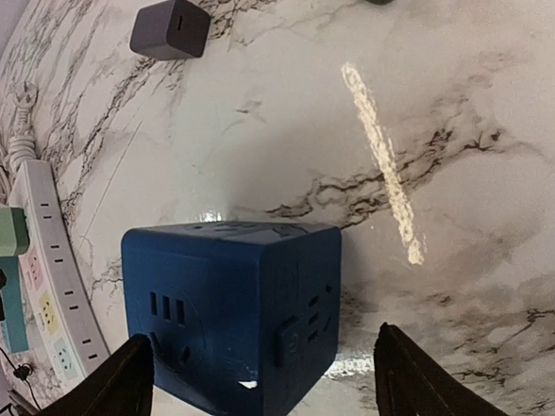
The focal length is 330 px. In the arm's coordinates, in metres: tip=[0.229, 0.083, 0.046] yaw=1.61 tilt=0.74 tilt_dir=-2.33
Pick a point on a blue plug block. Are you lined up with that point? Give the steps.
Blue plug block: at (232, 300)
Where the gripper would land if it went straight down: (261, 351)
Error right in the image ≈ 0.001 m
Error up in the image ≈ 0.021 m
Image right, in the arm's axes = (cos(yaw), sin(yaw)) = (cos(1.61), sin(1.61)) = (-0.039, 0.999)
Image up, in the arm's axes = (-sin(yaw), cos(yaw)) = (-0.999, -0.039)
Move = error right * image right + error up * image up = 0.001 * (-0.039, 0.999) + 0.021 * (-0.999, -0.039) = (-0.021, 0.000) m
New position = tip + move = (0.229, 0.083) + (-0.021, 0.000) = (0.208, 0.083) m
Length of the move = sqrt((-0.021)^2 + 0.000^2) = 0.021 m
Lined up (within 0.02 m)? 0.021 >= 0.02, so no
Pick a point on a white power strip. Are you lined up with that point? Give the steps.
White power strip: at (75, 345)
Where the gripper would land if it went straight down: (261, 351)
Error right in the image ≈ -0.180 m
Error up in the image ≈ -0.062 m
Image right, in the arm's axes = (cos(yaw), sin(yaw)) = (cos(1.61), sin(1.61)) = (-0.039, 0.999)
Image up, in the arm's axes = (-sin(yaw), cos(yaw)) = (-0.999, -0.039)
Move = error right * image right + error up * image up = -0.180 * (-0.039, 0.999) + (-0.062) * (-0.999, -0.039) = (0.069, -0.177) m
New position = tip + move = (0.229, 0.083) + (0.069, -0.177) = (0.298, -0.094) m
Length of the move = sqrt(0.069^2 + (-0.177)^2) = 0.190 m
Lined up (within 0.02 m)? 0.190 >= 0.02, so no
